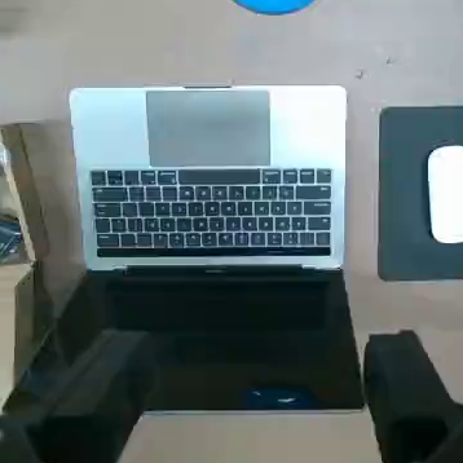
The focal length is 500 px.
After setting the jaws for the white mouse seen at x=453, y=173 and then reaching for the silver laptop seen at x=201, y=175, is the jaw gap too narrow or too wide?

too narrow

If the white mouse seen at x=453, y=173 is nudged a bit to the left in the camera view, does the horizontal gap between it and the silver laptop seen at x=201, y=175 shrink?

yes

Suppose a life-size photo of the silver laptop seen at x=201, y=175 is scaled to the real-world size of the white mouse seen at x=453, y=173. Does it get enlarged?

no

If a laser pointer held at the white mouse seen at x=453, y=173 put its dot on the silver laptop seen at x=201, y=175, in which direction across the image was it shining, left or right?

left

